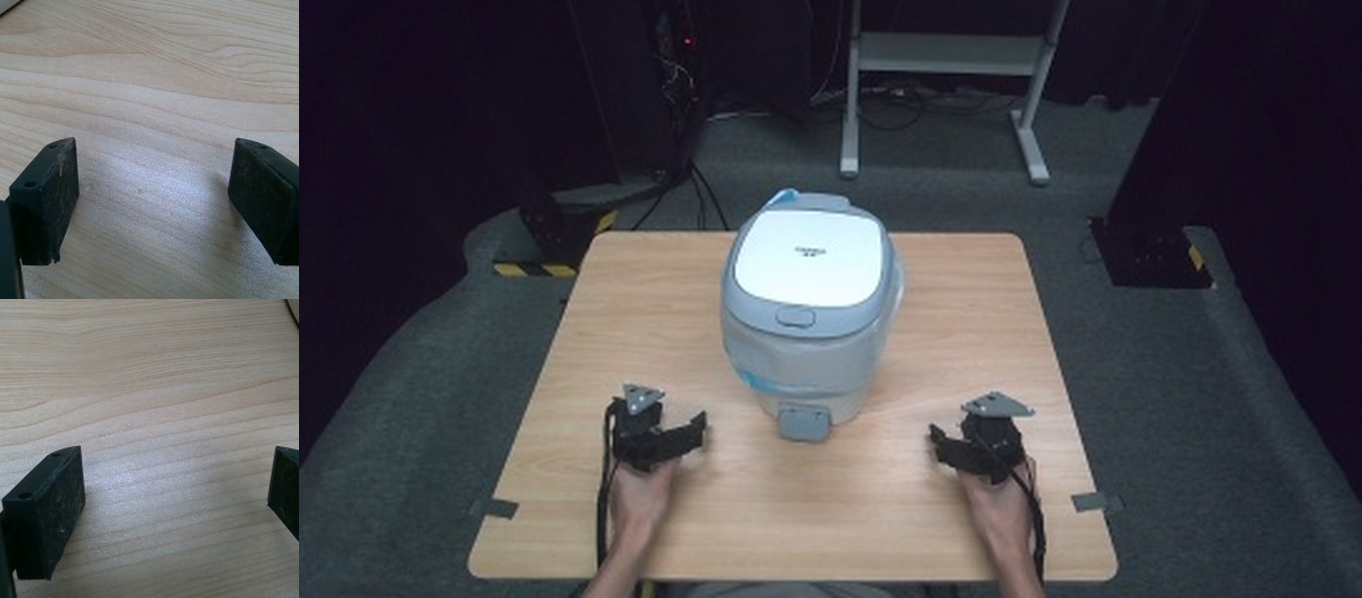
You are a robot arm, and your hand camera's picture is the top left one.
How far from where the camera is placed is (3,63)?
0.137 metres

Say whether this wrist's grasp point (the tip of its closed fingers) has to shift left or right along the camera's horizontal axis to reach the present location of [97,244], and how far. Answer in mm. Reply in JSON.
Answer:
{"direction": "left", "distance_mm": 21}

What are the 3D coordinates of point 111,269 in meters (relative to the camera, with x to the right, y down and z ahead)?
(-0.014, 0.042, 0.095)

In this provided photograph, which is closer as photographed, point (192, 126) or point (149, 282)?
point (149, 282)

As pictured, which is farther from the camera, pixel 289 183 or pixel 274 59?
pixel 274 59

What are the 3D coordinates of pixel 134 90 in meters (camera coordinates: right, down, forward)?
(-0.008, -0.029, 0.134)

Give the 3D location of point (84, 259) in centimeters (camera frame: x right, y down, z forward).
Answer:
(-2.4, 4.0, 9.6)

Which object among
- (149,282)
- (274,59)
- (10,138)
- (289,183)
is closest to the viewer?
(289,183)

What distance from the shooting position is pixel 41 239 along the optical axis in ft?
0.215

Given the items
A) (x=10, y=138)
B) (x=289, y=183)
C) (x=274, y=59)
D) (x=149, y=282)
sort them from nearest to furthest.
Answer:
(x=289, y=183), (x=149, y=282), (x=10, y=138), (x=274, y=59)

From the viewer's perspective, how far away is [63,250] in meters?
0.096

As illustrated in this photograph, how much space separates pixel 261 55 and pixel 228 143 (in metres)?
0.061

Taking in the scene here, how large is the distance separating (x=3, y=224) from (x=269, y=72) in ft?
0.461

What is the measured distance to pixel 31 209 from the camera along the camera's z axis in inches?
2.48

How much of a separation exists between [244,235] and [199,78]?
0.078m

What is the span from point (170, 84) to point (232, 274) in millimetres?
89

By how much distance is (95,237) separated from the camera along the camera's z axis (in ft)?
0.327

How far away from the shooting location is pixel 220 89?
0.450 ft

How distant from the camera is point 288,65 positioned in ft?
0.485

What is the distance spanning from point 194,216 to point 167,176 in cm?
1.9

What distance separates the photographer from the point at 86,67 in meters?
0.139

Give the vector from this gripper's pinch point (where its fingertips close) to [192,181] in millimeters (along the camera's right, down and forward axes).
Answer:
(16, 7, 0)

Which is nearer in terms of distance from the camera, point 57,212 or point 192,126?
point 57,212

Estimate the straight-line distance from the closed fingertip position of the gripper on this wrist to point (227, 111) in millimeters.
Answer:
46

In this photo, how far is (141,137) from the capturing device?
0.121m

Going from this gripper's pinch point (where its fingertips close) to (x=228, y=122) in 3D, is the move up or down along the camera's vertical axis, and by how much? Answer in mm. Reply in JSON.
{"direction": "up", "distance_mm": 19}
